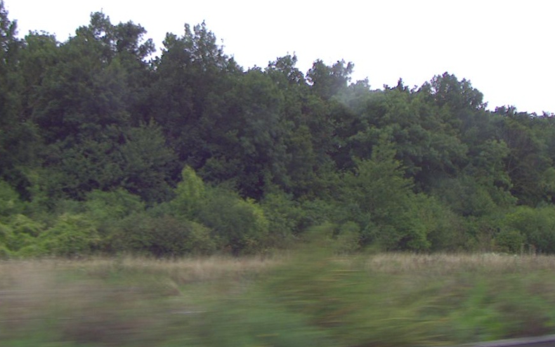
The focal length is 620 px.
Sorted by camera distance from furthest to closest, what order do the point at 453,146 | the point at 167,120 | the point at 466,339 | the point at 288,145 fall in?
the point at 453,146 > the point at 288,145 > the point at 167,120 > the point at 466,339

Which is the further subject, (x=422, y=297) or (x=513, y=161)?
(x=513, y=161)

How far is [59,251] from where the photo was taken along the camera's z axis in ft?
96.5

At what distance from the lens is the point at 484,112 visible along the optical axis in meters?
78.8

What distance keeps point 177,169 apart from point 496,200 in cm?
3870

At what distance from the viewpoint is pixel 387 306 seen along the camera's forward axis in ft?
14.5

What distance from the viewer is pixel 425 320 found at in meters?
4.15

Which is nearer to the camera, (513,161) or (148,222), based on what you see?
(148,222)

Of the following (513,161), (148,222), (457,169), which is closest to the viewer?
(148,222)

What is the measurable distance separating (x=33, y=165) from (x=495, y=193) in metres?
50.6

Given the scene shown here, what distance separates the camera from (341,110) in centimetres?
6688

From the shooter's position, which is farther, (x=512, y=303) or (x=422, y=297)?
(x=512, y=303)

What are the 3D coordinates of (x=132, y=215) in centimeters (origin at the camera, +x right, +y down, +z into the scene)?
(-794, 218, 3373)

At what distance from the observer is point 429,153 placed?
218ft

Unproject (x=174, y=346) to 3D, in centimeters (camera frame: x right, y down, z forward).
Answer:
(-60, 97, 355)

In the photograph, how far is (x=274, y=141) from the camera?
51.5m

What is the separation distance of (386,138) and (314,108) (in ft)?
27.6

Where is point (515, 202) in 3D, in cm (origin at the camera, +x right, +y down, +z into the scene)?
(2221, 293, 6515)

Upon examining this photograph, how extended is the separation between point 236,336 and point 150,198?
3963 cm

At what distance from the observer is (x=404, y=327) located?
416cm

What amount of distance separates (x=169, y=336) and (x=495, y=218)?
59.3 metres

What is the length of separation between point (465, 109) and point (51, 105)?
51.6 metres

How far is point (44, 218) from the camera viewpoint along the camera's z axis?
3287 centimetres
